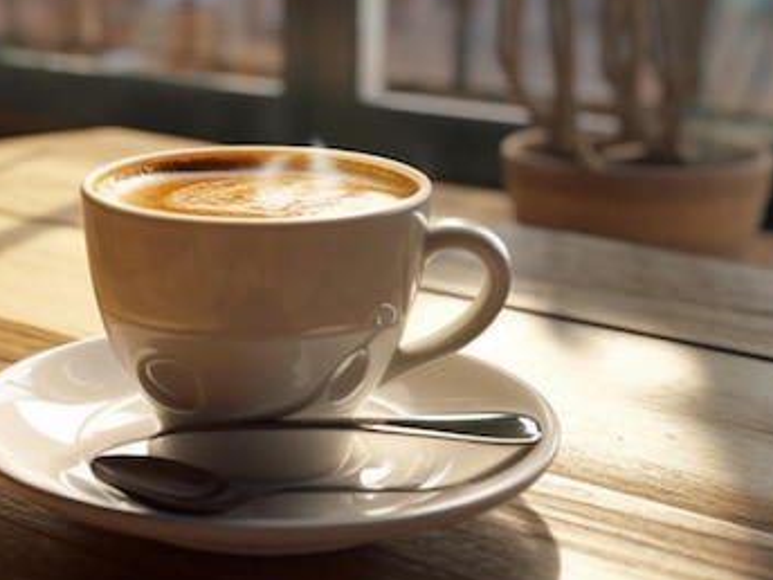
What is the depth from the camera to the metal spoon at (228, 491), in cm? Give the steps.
Edge pixels: (92, 471), (540, 440)
True span across the view ≈ 15.5 cm
Span in the image = √((540 − 92)² + (471 − 440)²) = 449 px
Focal length ≈ 1730 px
Depth = focal length × true span / span in the image = 1730 × 15.5 / 449 = 59.7 cm
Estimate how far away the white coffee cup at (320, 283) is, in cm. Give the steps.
Edge pixels: (93, 292), (509, 264)
True span across the view ≈ 14.3 cm
Span in the image = √((509 − 93)² + (292 − 264)²) = 417 px
Depth = focal length × true span / span in the image = 1730 × 14.3 / 417 = 59.3 cm
